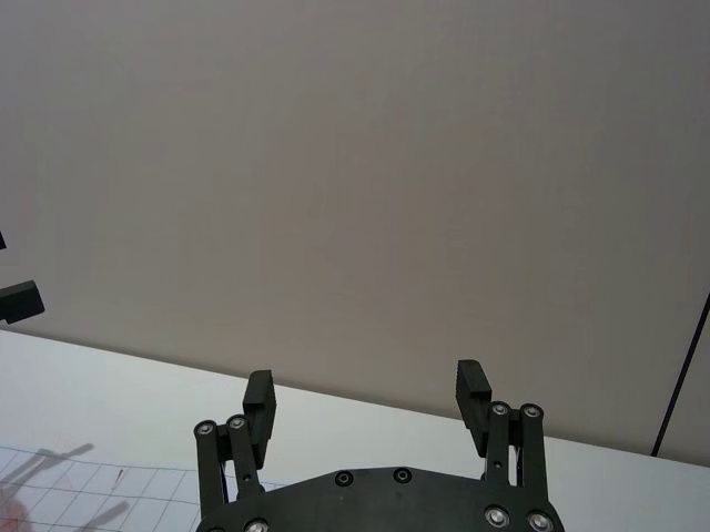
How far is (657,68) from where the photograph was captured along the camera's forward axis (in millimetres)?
283

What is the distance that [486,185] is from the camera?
1.122 ft

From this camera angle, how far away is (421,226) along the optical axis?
370mm

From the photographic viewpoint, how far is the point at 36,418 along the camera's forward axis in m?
0.425

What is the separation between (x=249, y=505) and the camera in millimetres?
96

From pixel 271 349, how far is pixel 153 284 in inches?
5.79

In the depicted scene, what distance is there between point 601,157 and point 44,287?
1.947 ft

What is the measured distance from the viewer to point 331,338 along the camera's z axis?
1.450 feet

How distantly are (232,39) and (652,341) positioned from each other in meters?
0.422

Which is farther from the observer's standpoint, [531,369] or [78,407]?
[78,407]

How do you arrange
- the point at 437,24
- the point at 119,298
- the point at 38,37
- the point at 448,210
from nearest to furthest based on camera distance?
1. the point at 437,24
2. the point at 448,210
3. the point at 38,37
4. the point at 119,298

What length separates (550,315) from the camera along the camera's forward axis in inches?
14.65

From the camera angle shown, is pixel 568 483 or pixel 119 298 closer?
pixel 568 483

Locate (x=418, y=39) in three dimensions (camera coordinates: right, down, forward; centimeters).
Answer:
(4.7, -16.3, 31.2)

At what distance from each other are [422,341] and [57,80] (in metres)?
0.417

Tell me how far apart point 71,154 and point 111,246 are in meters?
0.099

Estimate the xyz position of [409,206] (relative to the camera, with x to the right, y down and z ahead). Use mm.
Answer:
(47, -50, 365)

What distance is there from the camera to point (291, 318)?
44.4 cm

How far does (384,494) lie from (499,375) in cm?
34.3

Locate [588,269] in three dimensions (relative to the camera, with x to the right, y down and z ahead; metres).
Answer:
(0.189, 0.003, 0.348)

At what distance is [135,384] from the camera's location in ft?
1.538

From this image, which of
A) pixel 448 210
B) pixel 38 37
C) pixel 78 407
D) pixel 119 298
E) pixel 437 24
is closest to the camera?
pixel 437 24

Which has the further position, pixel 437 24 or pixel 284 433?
pixel 284 433
